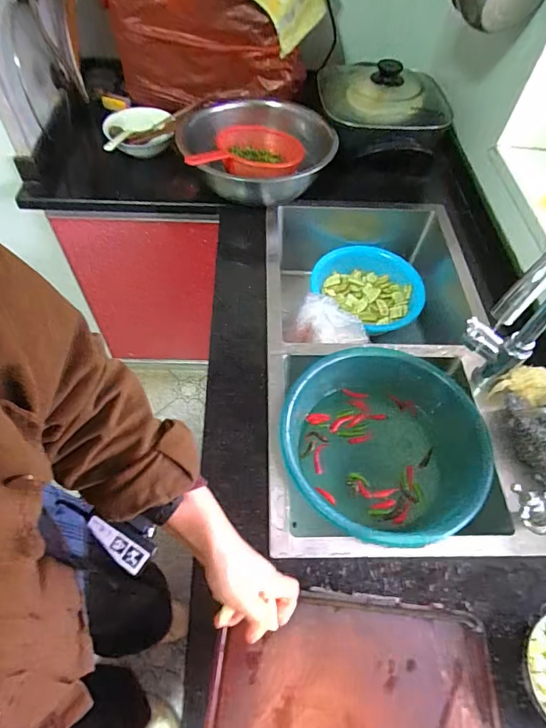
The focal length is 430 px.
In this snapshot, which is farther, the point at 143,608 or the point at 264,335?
the point at 143,608

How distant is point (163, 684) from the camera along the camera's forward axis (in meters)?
1.064

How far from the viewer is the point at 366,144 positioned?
95.4 centimetres

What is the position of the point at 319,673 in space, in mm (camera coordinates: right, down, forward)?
(50, 334, 459)

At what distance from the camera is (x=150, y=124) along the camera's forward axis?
39.07 inches

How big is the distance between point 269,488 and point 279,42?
0.916 m

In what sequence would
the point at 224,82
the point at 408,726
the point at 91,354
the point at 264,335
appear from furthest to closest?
the point at 224,82 → the point at 264,335 → the point at 408,726 → the point at 91,354

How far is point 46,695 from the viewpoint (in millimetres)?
357

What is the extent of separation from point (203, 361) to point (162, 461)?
1124mm

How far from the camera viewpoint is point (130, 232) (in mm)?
1047

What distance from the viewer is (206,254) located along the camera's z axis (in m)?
1.115

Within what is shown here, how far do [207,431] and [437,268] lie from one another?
725 millimetres

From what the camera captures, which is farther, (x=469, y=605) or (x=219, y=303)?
(x=219, y=303)

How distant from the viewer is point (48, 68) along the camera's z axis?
0.969 meters

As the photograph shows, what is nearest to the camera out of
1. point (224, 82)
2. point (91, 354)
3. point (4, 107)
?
point (91, 354)

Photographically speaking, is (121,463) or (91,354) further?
(121,463)

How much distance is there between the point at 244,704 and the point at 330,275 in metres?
0.819

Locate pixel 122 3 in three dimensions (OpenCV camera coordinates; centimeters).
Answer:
(-32.8, -78.8, 93.1)

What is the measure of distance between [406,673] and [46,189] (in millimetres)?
1087

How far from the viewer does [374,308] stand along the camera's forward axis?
0.963m

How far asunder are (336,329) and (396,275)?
28.0 centimetres

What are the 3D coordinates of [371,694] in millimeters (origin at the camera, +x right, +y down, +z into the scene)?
(104, 350, 451)

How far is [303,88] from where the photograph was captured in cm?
101.1
